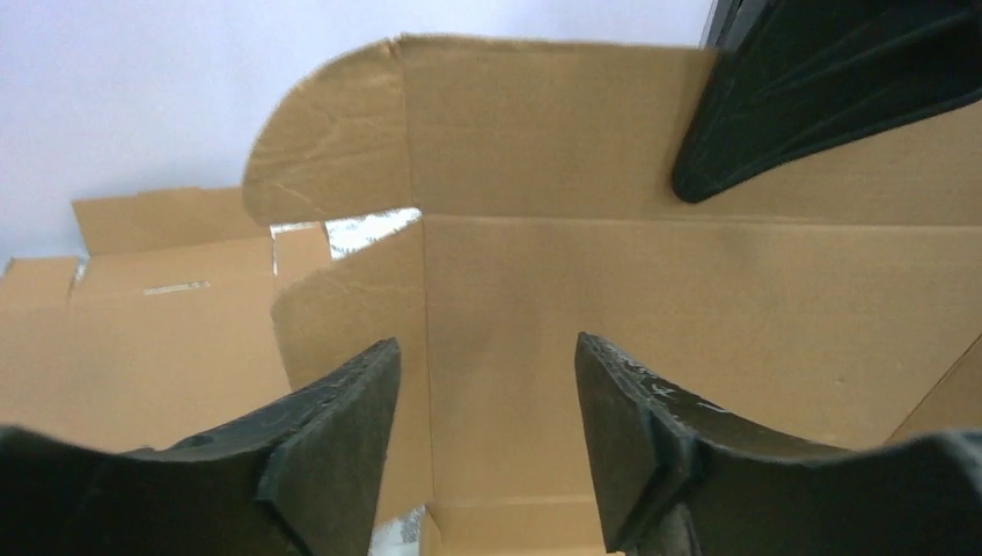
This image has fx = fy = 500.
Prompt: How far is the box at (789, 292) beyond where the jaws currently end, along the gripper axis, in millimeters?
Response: 42 millimeters from the fingertips.

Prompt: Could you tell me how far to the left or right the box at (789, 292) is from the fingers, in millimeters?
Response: 120 millimeters to the right to line up with the box at (789, 292).

